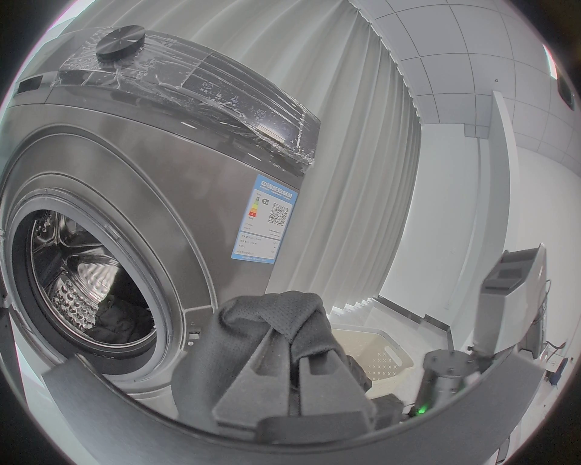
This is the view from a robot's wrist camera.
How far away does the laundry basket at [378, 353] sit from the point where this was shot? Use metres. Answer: 0.521 m.
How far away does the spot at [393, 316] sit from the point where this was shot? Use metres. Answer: 1.574 m.
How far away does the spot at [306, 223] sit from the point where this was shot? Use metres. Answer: 0.825 m.
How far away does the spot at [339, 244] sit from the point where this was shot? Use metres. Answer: 1.052 m.
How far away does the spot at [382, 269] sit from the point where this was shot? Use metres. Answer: 1.775 m.
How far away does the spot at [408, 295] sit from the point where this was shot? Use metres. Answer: 1.695 m.
